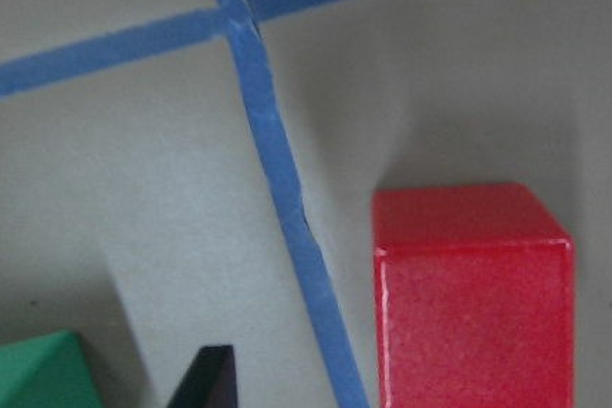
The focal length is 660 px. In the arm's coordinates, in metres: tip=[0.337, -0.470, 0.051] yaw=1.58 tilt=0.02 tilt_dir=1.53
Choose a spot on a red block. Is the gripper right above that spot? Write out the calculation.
Red block: at (473, 302)
Where the gripper would land: (431, 352)
Error right in the picture ≈ 0.010 m
Error up in the picture ≈ 0.013 m
Picture right, in the arm's axes = (cos(yaw), sin(yaw)) = (cos(1.58), sin(1.58)) = (-0.009, 1.000)
Picture up, in the arm's axes = (-sin(yaw), cos(yaw)) = (-1.000, -0.009)
Move = error right * picture right + error up * picture up = 0.010 * (-0.009, 1.000) + 0.013 * (-1.000, -0.009) = (-0.013, 0.010) m
Goal = tip + move = (0.337, -0.470) + (-0.013, 0.010) = (0.324, -0.460) m
Distance to move = sqrt((-0.013)^2 + 0.010^2) = 0.016 m
Lined up (within 0.02 m)? 0.016 < 0.02, so yes
